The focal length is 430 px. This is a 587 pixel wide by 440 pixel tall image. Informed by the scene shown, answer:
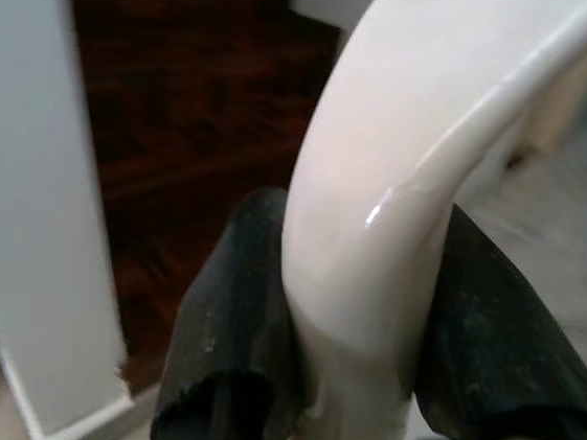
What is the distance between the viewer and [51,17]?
1.198 feet

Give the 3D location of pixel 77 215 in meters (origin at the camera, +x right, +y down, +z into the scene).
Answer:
(-0.247, -0.005, 0.479)

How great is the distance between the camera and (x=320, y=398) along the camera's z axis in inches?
2.48

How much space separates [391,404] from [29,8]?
1.382 feet

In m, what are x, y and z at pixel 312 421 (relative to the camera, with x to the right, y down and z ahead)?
(0.003, 0.030, 0.064)

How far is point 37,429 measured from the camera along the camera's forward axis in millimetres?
657

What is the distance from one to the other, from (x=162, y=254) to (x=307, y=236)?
2.713 ft

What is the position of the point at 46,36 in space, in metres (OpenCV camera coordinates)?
(-0.219, -0.164, 0.365)

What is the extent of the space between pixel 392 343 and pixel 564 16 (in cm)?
5.3

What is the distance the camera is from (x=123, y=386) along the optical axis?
0.723 metres

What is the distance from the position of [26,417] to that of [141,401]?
17.5cm

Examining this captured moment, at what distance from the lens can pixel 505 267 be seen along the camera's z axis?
0.062 meters

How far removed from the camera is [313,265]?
0.184 feet

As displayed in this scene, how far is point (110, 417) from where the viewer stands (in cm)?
71.7

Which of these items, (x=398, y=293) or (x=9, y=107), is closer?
(x=398, y=293)

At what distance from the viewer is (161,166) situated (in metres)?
0.903

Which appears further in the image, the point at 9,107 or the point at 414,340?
the point at 9,107

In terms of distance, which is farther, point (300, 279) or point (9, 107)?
point (9, 107)

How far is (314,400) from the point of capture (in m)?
0.063

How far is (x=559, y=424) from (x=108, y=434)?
838 mm
